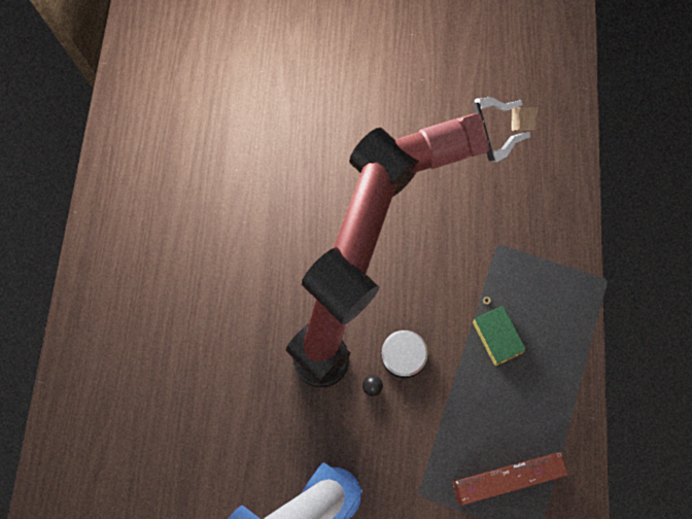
> What depth does the camera see the sponge located at [498, 336] at?
About 1.38 m.
> Estimate how far from the lens the can located at [404, 354] is.
About 1.38 m.
> Please tell me whether the box located at [510, 478] or the spot at [202, 293] is farther from the camera.
The spot at [202, 293].
> How far away from the viewer does the block located at [524, 118] sit?
About 1.22 m.
> Which has the larger distance to the camera, the spot at [396, 343] or the spot at [635, 380]?
The spot at [635, 380].
> How far does the camera sit from the spot at [509, 472]?
About 1.26 m.
